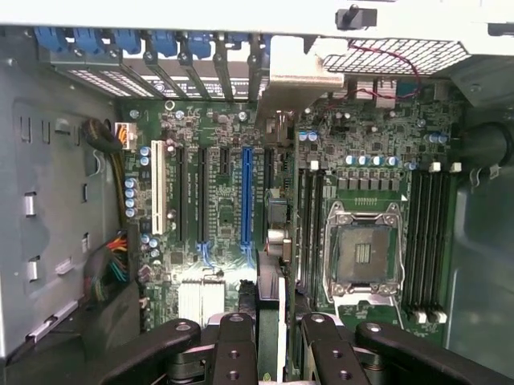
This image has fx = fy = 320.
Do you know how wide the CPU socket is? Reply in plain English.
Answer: A gripper closing on the CPU socket needs an opening of about 0.077 metres.
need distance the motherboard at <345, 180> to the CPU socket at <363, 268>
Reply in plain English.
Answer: The motherboard at <345, 180> and the CPU socket at <363, 268> are 0.089 metres apart.
